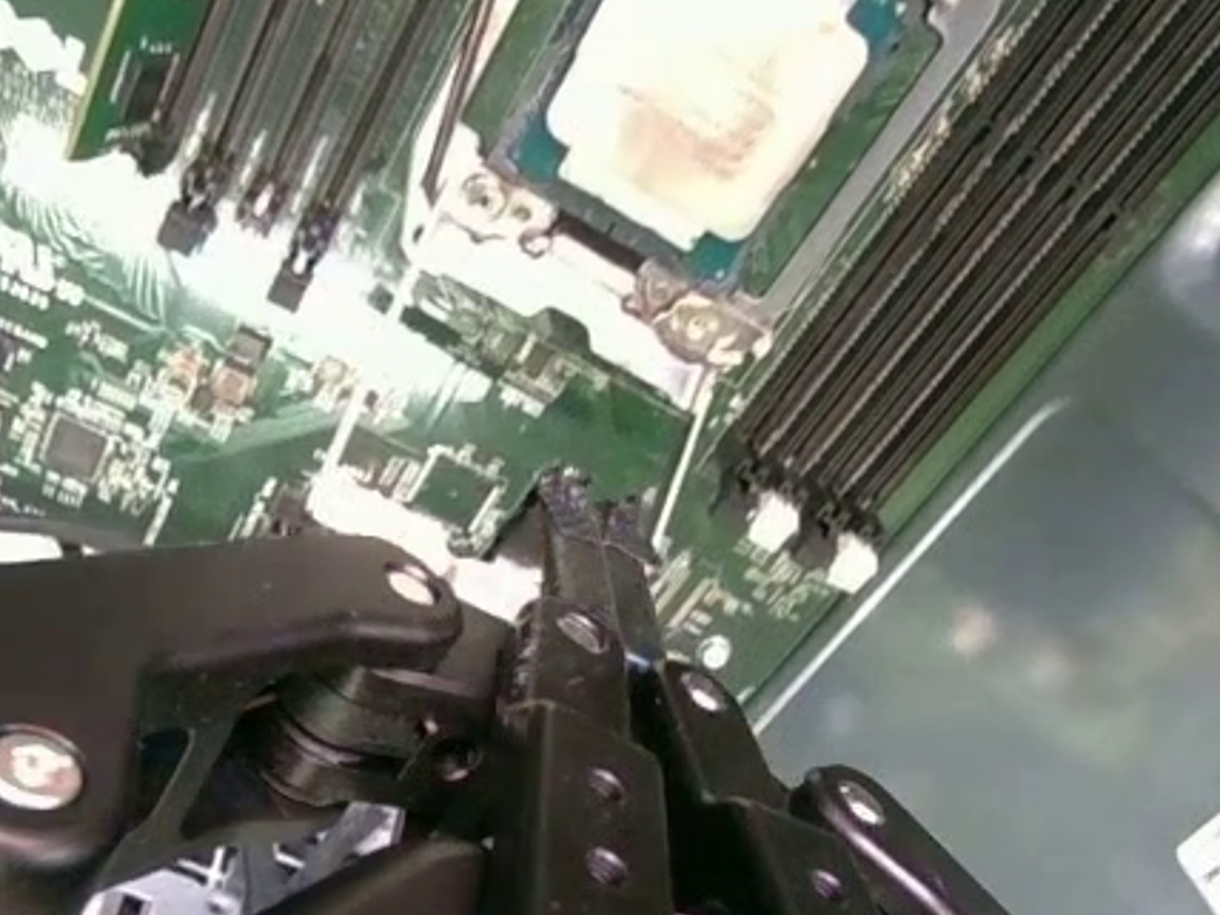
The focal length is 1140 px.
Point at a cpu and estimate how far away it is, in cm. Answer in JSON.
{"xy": [725, 89], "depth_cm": 18.8}
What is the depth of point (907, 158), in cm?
20.0
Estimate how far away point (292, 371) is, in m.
0.23
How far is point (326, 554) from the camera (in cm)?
11.2
